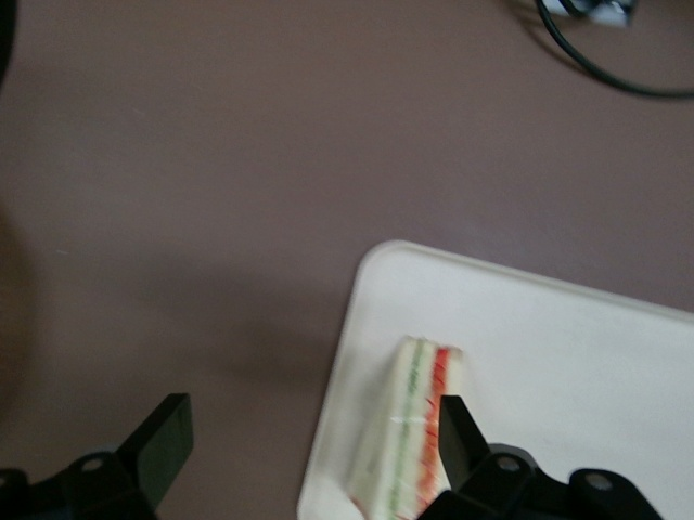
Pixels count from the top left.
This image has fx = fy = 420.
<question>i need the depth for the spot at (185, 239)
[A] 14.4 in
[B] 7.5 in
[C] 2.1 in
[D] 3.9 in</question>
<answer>[A]</answer>
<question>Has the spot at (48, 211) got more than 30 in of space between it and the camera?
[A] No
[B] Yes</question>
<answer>[A]</answer>
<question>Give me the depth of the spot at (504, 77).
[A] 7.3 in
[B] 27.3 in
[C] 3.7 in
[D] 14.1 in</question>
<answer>[D]</answer>
